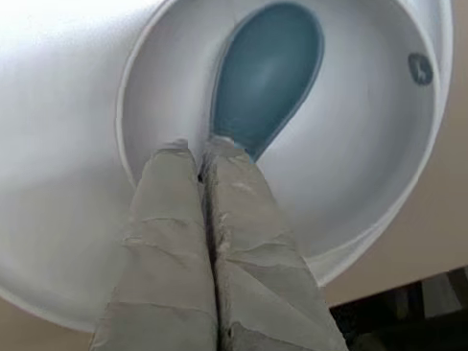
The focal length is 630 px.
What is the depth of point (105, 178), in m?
0.285
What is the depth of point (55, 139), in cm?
27.8
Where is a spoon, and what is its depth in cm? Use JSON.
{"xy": [266, 73], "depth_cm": 24.6}
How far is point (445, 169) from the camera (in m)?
0.302
